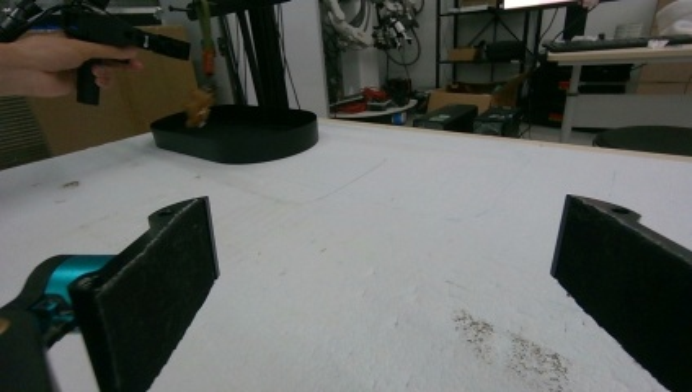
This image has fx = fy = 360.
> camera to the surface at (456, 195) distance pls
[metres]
0.300
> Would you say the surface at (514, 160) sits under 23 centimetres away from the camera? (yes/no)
no
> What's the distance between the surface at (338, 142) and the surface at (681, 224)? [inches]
13.5
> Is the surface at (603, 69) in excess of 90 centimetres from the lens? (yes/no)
yes
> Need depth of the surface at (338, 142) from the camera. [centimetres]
46.8
